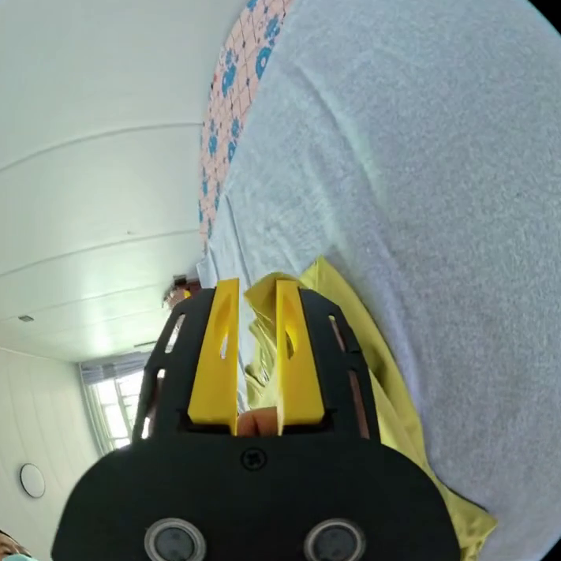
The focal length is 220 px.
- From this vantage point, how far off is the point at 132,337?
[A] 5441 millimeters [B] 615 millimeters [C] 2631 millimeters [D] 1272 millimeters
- C
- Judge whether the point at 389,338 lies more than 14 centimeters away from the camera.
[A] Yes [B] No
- A
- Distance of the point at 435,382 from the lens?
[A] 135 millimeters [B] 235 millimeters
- A
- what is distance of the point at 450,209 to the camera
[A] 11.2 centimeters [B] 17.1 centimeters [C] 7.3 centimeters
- A
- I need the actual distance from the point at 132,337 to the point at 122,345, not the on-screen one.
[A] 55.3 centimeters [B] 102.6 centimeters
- A
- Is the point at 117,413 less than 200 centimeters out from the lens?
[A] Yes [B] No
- B
